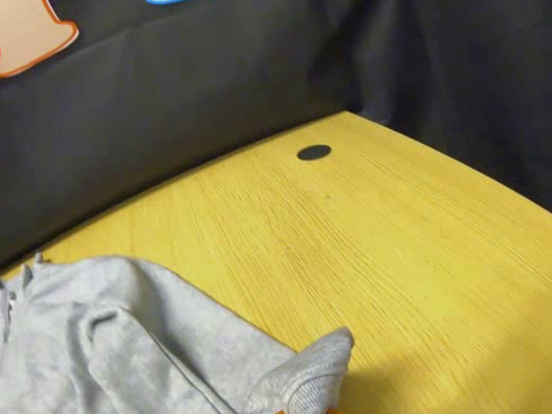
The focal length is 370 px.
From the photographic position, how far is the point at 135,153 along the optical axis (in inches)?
24.86

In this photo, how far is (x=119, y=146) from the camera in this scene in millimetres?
614

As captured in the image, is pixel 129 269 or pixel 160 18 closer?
pixel 129 269

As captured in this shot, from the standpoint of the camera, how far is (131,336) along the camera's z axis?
0.267 meters

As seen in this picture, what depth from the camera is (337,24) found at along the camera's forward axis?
2.083 feet

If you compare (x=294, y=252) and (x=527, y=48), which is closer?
(x=294, y=252)

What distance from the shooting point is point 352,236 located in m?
0.402

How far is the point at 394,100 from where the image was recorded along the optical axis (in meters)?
0.751

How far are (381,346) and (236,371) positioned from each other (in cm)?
12.5

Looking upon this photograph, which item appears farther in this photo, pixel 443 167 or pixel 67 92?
pixel 67 92

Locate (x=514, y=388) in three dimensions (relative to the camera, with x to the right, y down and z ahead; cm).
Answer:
(17.6, 14.6, 19.4)

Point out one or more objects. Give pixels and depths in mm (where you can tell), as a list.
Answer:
- yellow wooden table (488,300): 271 mm
- sleeve (307,373)
- black booth wall (544,40): 474 mm
- grey garment (80,402): 260 mm

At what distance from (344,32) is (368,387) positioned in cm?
69.8

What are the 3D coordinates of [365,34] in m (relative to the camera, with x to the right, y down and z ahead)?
(0.174, -0.420, 0.670)

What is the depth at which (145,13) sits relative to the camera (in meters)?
0.515

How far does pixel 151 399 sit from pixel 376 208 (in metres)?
0.344

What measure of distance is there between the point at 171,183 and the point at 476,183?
1.726ft

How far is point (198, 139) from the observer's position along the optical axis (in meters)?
0.664
